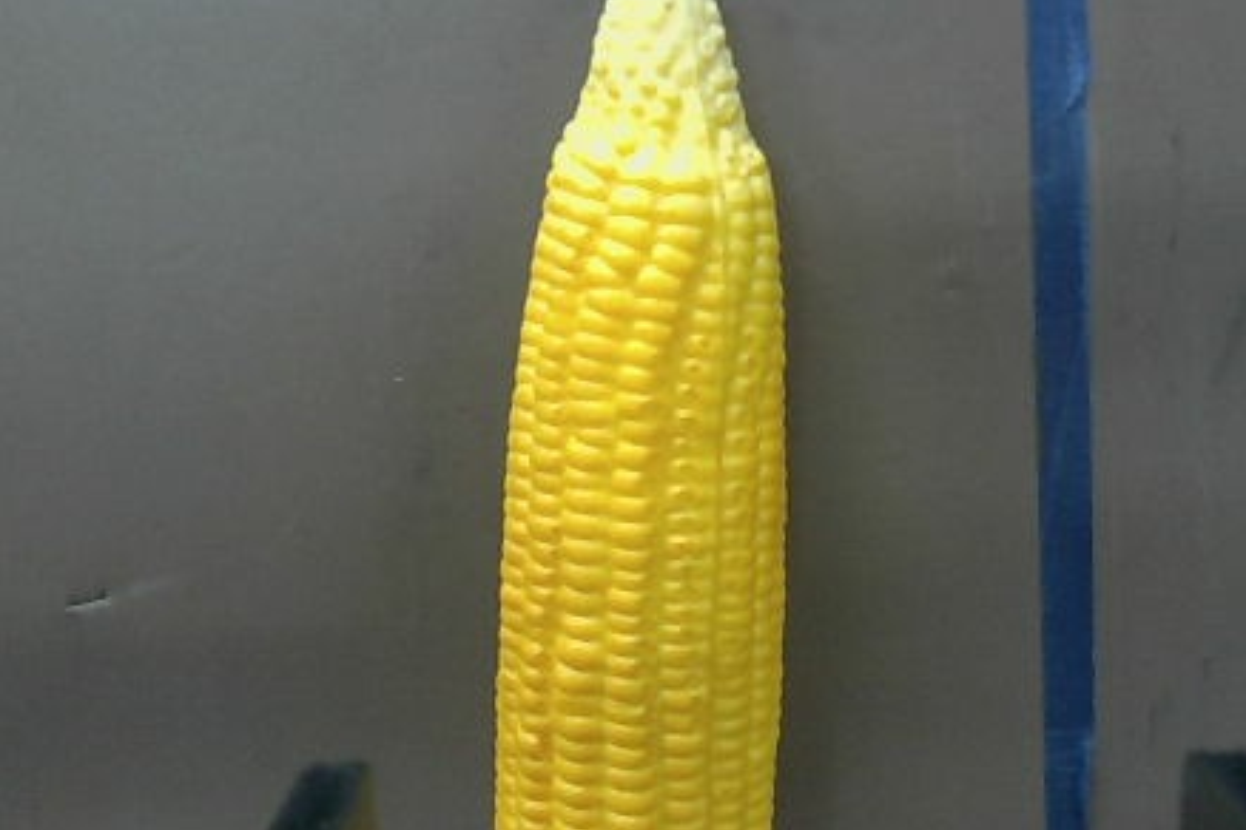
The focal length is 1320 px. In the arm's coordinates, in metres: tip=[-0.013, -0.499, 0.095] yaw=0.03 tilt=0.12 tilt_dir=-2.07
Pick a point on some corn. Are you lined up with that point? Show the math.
Corn: pixel (641, 569)
Going straight down, the gripper lands at: (761, 594)
Error right in the picture ~ -0.019 m
Error up in the picture ~ 0.008 m
Picture right, in the arm's axes = (cos(yaw), sin(yaw)) = (cos(0.03), sin(0.03)) = (1.000, 0.030)
Picture up, in the arm's axes = (-sin(yaw), cos(yaw)) = (-0.030, 1.000)
Move = error right * picture right + error up * picture up = -0.019 * (1.000, 0.030) + 0.008 * (-0.030, 1.000) = (-0.019, 0.007) m
New position = tip + move = (-0.013, -0.499) + (-0.019, 0.007) = (-0.032, -0.492) m
Length of the move = sqrt((-0.019)**2 + 0.007**2) = 0.02025 m
Lined up (within 0.02 m)? 0.02025 >= 0.02, so no
